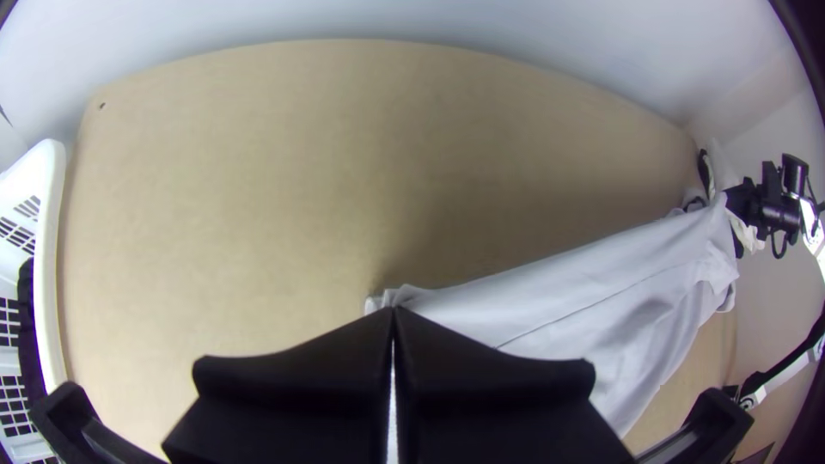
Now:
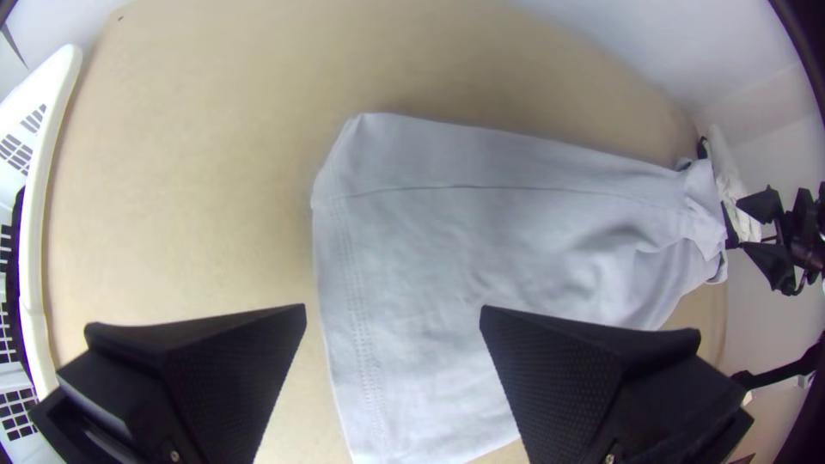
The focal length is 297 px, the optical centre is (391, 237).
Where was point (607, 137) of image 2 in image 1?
[620, 199]
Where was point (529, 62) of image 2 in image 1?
[545, 134]
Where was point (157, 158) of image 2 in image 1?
[176, 303]
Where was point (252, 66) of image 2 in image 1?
[259, 188]
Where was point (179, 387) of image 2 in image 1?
on the gripper
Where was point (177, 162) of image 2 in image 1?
[199, 310]
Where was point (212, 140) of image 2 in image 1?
[233, 285]
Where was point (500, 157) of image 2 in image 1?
[527, 266]
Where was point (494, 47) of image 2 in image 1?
[510, 125]
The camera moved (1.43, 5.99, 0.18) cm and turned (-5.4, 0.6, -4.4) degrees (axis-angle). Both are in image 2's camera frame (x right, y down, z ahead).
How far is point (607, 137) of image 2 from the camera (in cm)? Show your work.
In image 1: (620, 199)
Lens distortion: too large to triangulate
Depth ≈ 23.6 cm
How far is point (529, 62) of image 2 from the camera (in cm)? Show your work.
In image 1: (545, 134)
Lens distortion: too large to triangulate
Depth ≈ 21.8 cm
